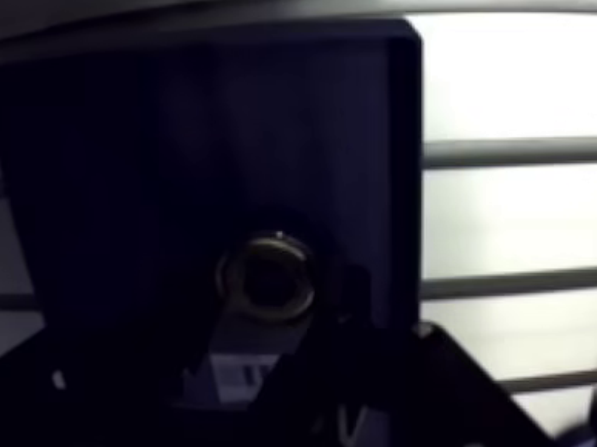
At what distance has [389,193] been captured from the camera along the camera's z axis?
182 millimetres

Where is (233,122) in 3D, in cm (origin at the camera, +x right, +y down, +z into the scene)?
(-2.0, -3.1, 17.9)

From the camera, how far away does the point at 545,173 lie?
180mm

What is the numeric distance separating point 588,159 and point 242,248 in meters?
0.116

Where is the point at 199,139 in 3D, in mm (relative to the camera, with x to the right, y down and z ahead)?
(-31, -26, 182)

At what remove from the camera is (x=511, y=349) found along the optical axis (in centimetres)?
21.2

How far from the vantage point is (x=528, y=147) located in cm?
18.0

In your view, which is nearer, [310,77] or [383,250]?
[310,77]

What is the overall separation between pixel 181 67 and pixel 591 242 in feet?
0.490

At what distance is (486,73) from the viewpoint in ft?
0.551

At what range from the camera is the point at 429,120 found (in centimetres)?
17.7

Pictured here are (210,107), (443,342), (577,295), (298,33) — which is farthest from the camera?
(577,295)

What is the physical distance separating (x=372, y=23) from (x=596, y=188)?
0.094 metres

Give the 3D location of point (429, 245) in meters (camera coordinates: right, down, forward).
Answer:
(0.044, 0.008, 0.196)

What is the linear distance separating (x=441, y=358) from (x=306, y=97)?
0.295ft

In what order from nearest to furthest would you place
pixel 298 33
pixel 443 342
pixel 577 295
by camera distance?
pixel 443 342 → pixel 298 33 → pixel 577 295

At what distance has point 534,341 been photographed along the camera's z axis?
0.210 meters

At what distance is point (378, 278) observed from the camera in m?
0.197

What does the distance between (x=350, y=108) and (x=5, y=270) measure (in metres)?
0.152

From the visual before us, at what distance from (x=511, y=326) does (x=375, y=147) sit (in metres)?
0.088

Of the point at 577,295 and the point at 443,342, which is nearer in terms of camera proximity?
the point at 443,342

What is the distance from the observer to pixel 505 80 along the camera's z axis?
168 millimetres

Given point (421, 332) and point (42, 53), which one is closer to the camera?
point (421, 332)
